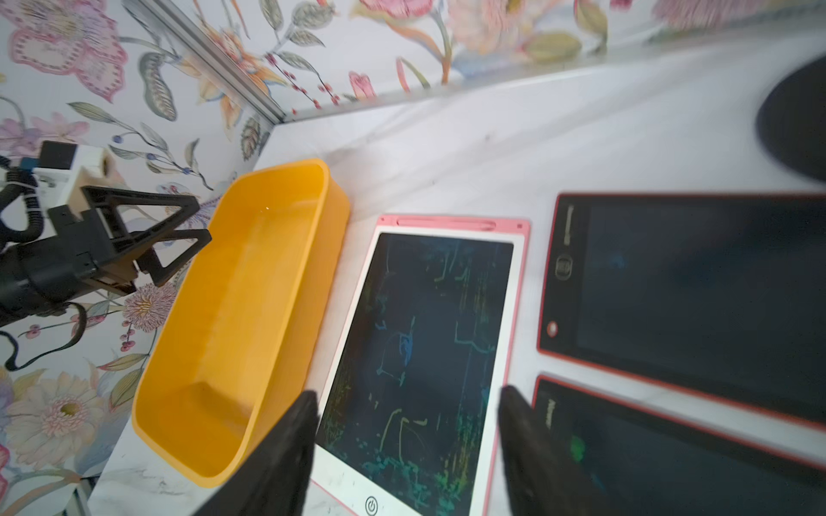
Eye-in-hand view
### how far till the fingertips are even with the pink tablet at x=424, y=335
0.161 meters or so.

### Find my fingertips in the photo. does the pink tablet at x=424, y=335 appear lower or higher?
In the photo, the pink tablet at x=424, y=335 appears higher than the fingertips.

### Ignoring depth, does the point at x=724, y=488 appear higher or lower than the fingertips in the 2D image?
In the 2D image, the point at x=724, y=488 appears lower than the fingertips.

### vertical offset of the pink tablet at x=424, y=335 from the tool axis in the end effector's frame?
Shift 0.115 meters down.

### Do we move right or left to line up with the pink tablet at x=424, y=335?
Right, that's it.

